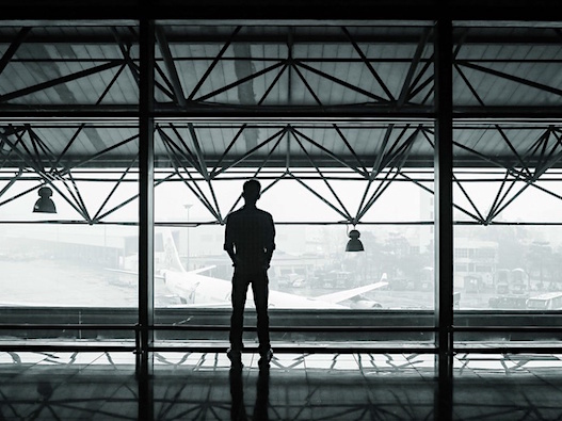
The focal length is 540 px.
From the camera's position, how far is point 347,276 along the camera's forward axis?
27.0m

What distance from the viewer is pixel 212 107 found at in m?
8.83

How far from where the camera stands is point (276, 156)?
41.9ft

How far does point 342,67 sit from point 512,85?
3.07 m

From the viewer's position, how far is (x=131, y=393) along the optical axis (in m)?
4.10

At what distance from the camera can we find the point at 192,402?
3889 millimetres

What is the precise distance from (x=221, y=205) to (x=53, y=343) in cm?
725

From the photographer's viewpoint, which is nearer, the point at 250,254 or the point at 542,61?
the point at 250,254

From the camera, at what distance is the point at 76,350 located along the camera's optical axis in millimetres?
5434

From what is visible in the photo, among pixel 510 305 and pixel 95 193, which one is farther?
pixel 510 305

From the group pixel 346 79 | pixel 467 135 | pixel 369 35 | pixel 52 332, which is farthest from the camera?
pixel 52 332

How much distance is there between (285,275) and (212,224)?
1284cm

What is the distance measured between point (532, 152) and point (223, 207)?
7159mm

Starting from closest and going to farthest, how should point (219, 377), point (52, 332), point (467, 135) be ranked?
1. point (219, 377)
2. point (467, 135)
3. point (52, 332)

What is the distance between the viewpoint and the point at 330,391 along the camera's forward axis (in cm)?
418

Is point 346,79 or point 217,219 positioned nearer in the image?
point 346,79

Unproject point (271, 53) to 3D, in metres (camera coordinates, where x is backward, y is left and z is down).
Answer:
(-8.33, 0.15, -2.43)

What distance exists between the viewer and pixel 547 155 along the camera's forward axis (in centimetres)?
1227

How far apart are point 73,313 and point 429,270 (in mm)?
15796

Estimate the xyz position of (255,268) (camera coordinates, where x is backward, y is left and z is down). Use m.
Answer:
(-5.04, 0.24, 0.54)

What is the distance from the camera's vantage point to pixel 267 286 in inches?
200

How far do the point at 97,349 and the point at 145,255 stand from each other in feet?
3.52

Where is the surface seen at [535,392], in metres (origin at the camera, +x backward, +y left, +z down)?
(-4.19, -1.99, 1.42)
